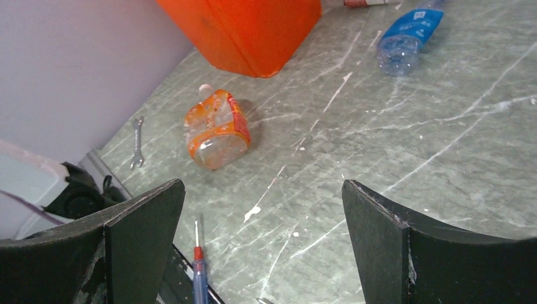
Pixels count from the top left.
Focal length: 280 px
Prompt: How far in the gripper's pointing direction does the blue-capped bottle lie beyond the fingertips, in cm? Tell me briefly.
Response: Roughly 34.0 cm ahead of the tips.

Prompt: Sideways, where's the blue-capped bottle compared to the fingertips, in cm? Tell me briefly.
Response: 21.7 cm right or so.

